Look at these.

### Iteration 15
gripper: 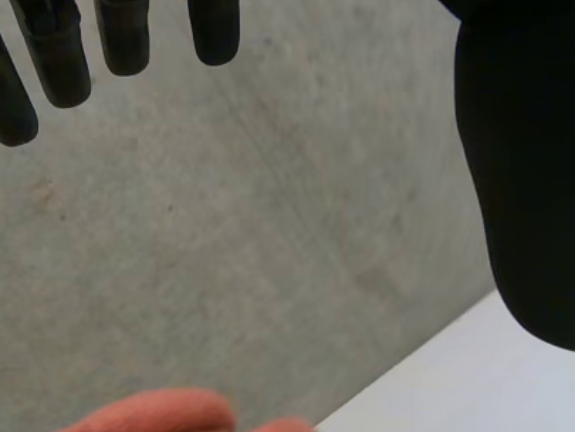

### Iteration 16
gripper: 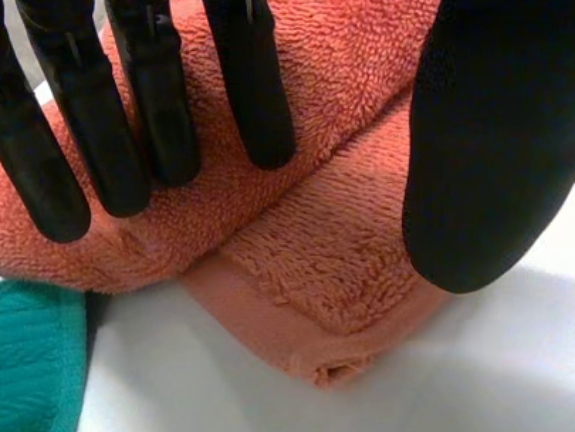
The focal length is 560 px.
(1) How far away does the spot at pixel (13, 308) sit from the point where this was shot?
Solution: 16.0cm
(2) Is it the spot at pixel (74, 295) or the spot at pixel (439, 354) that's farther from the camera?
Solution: the spot at pixel (74, 295)
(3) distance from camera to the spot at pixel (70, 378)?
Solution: 14.9cm
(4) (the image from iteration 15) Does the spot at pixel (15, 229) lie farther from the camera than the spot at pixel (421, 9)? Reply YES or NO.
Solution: NO
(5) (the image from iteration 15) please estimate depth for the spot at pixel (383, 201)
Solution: 72.9cm
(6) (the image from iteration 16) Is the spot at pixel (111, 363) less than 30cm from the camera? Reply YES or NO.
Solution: YES
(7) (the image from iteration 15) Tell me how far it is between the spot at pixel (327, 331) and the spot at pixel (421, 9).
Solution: 43.8cm
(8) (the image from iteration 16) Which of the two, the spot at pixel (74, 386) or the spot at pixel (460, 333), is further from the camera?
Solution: the spot at pixel (74, 386)
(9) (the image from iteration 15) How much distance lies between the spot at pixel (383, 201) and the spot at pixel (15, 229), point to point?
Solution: 44.6cm
